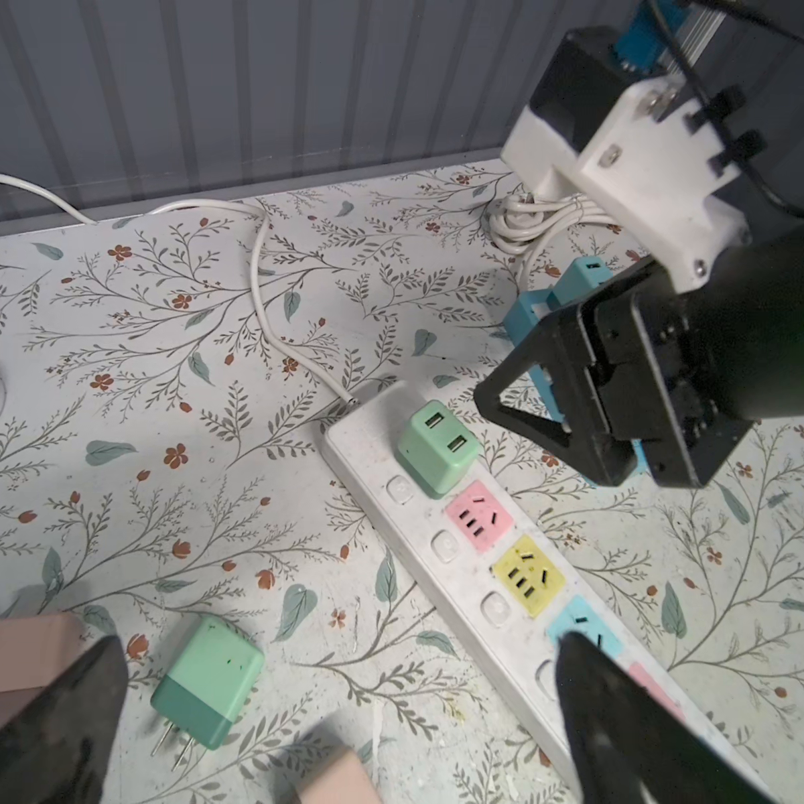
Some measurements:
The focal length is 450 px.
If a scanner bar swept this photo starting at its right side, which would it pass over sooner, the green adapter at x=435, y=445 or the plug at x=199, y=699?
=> the green adapter
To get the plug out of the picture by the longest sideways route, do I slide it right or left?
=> right
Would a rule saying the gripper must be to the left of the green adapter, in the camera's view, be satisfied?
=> yes
